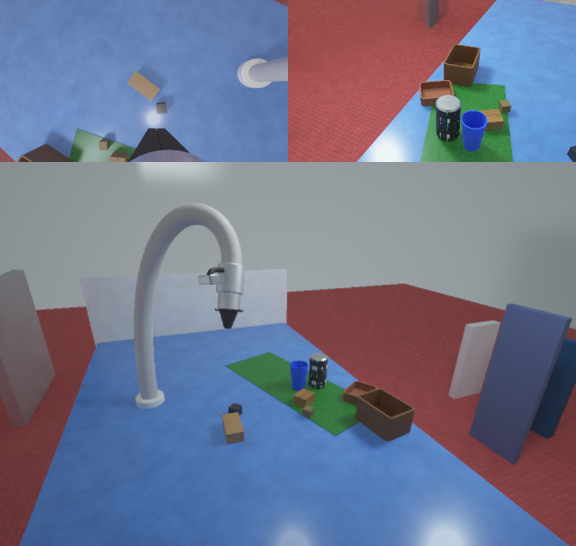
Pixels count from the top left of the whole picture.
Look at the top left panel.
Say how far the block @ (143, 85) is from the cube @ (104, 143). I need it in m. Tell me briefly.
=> Going straight from the block @ (143, 85) to the cube @ (104, 143) covers 0.235 m.
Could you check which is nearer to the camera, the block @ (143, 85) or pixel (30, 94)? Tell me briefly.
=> For the block @ (143, 85) versus pixel (30, 94), closer to the camera is the block @ (143, 85).
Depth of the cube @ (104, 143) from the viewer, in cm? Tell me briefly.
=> The cube @ (104, 143) is at a depth of 40.3 cm.
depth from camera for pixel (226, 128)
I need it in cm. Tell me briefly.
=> The distance from the camera to pixel (226, 128) is 38.5 cm.
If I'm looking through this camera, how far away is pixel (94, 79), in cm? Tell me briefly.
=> Pixel (94, 79) lies at roughly 45.5 cm from the camera.
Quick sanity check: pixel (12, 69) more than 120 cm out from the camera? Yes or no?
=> no
